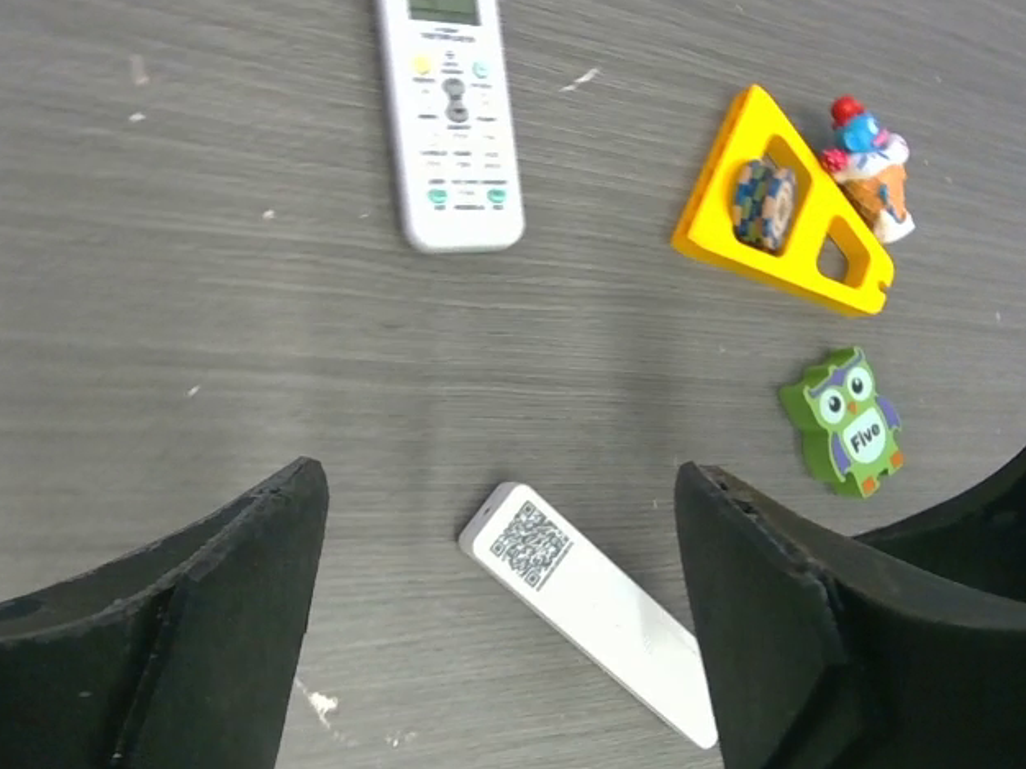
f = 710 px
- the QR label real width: 2.7 centimeters
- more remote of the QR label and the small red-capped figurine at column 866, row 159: the small red-capped figurine
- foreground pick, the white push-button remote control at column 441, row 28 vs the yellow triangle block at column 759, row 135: the white push-button remote control
